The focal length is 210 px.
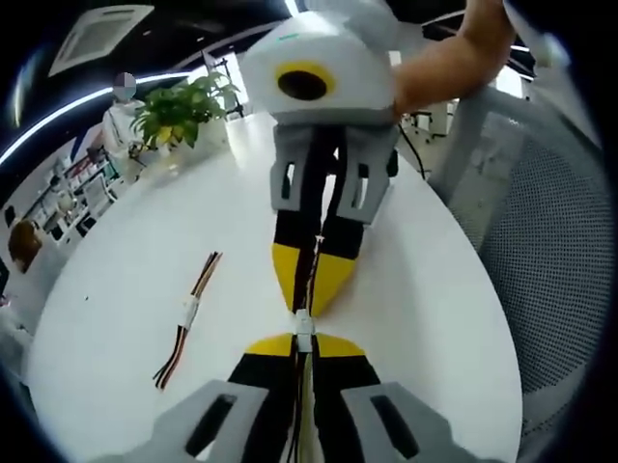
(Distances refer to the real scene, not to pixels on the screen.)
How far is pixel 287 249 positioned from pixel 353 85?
0.10 metres

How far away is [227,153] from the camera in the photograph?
547 mm

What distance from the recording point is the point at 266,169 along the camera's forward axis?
370 millimetres

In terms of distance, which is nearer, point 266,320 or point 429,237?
point 266,320

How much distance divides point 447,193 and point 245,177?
0.34 m

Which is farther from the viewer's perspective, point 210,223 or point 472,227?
point 210,223

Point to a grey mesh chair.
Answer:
[541,251]

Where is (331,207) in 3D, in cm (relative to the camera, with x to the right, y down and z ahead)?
(1.5, -1.9, 11.8)

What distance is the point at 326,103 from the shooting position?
0.282ft

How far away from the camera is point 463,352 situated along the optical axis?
0.09m

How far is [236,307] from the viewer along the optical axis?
6.36 inches

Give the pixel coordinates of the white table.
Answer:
[116, 270]

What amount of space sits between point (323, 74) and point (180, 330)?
0.21 metres

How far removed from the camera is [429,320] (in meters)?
0.12

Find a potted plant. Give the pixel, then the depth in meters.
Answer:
(179, 103), 0.417 meters

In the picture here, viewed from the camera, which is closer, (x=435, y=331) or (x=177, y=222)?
(x=435, y=331)

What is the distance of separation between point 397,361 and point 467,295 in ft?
0.27

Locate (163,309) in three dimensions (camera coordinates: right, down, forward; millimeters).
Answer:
(-151, 73, 169)

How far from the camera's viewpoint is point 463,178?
0.635ft

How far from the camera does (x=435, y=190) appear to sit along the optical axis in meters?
0.24
